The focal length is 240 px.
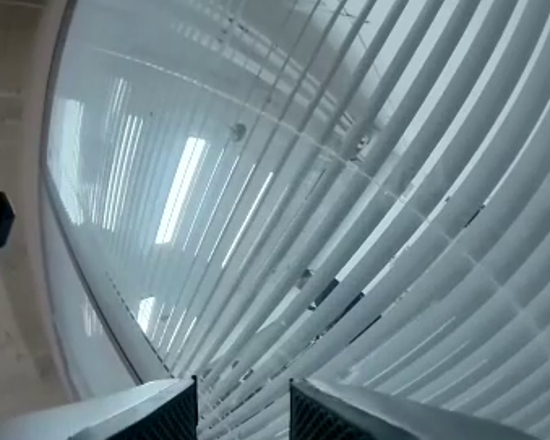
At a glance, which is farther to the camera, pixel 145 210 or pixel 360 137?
pixel 145 210

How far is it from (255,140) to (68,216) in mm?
720

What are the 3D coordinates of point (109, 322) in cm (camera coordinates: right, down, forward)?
(-39.0, 23.7, 46.6)

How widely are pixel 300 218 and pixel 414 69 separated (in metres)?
0.15

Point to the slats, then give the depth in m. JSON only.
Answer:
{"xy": [446, 166], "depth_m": 0.162}

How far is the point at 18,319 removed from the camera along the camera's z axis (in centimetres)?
136.2

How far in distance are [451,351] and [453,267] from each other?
71 millimetres

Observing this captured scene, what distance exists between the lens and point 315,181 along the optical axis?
22.0cm

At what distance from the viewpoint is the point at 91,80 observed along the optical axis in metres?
0.45

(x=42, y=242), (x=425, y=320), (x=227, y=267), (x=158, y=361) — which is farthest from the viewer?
(x=42, y=242)

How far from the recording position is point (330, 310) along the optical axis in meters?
0.22

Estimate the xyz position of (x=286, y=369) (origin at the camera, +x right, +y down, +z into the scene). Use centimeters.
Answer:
(1.7, 16.7, 24.7)

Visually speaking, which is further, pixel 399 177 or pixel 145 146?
pixel 145 146

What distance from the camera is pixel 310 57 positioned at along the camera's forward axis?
203 millimetres

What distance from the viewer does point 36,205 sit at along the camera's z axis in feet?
2.97

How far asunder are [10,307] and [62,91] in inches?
83.86

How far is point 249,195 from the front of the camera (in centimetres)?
25.5

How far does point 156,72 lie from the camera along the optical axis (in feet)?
1.05
